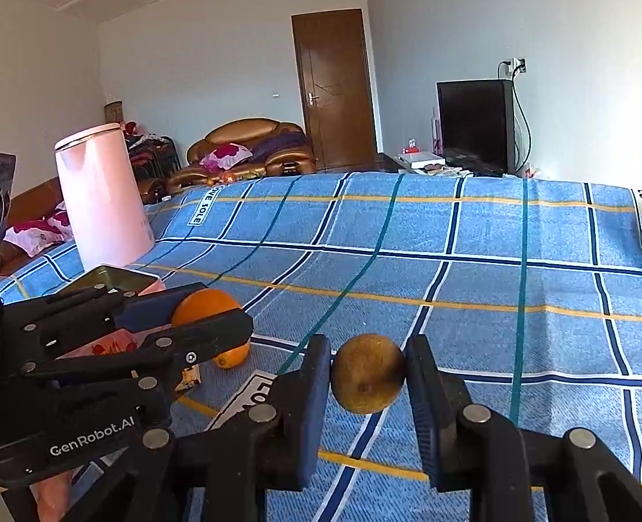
the tin @ (x=121, y=280) depth ... 14.4 in
the pink kettle @ (x=103, y=196) depth ... 17.9 in
the point at (x=619, y=17) depth ... 25.1 in
